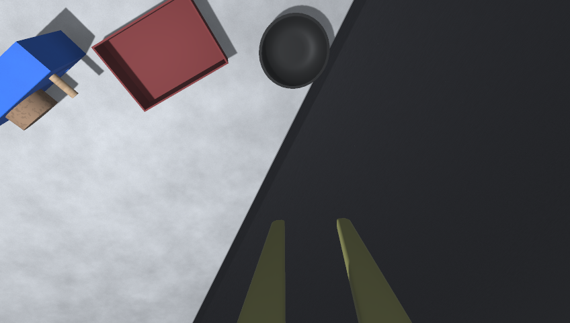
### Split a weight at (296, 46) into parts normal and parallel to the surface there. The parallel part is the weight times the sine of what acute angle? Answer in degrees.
0

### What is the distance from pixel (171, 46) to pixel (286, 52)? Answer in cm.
12.7

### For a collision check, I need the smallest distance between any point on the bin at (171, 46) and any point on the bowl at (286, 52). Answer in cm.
3.4

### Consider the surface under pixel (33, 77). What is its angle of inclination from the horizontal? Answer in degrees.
0

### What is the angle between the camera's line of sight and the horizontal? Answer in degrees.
59

